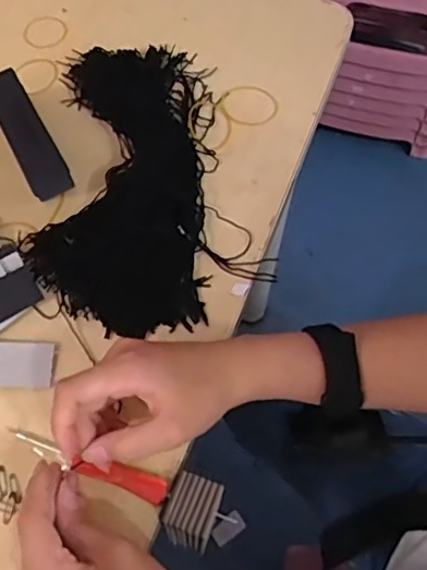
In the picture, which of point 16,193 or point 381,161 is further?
point 381,161

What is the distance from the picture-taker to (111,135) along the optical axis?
53.3 centimetres

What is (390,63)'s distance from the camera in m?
1.17

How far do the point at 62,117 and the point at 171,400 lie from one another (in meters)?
0.31

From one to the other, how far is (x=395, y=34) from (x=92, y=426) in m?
1.38

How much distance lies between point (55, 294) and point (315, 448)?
21.6 cm

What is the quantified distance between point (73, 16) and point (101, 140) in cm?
16.8

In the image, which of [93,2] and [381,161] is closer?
[93,2]

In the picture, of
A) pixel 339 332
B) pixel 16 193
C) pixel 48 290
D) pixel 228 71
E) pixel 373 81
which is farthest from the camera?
pixel 373 81

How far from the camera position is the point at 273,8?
60.0cm

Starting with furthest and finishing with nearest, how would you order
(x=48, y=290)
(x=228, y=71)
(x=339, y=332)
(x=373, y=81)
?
(x=373, y=81), (x=228, y=71), (x=48, y=290), (x=339, y=332)

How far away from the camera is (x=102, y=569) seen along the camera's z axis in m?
0.34

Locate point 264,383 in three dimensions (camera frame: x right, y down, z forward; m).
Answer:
(0.032, 0.061, 0.404)

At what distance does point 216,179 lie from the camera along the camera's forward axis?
51.4 cm

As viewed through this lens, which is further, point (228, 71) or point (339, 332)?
point (228, 71)

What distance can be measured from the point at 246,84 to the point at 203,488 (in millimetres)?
356

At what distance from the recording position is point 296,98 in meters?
0.55

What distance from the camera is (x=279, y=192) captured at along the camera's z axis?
50.9 centimetres

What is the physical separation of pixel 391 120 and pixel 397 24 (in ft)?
0.94

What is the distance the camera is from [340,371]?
41.4cm

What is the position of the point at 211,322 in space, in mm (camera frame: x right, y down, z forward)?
(-2, 26, 459)

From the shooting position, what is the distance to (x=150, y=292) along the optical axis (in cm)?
45.5

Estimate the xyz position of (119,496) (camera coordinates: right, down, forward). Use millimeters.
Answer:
(-61, 133, 404)
